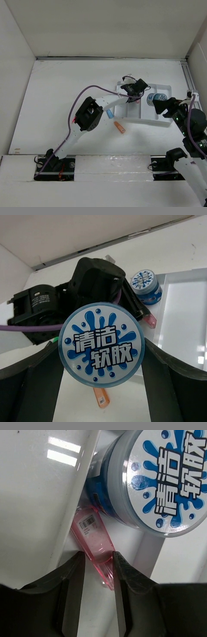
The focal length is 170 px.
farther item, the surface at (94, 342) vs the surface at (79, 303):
the surface at (79, 303)
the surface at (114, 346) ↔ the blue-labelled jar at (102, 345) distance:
0.9 cm
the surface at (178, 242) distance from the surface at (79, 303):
42.4 cm
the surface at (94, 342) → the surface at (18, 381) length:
6.1 cm
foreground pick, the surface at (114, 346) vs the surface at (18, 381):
the surface at (18, 381)
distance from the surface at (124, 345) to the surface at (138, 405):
29.1 cm
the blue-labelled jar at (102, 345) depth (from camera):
12.4 cm
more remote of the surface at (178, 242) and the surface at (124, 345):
the surface at (178, 242)
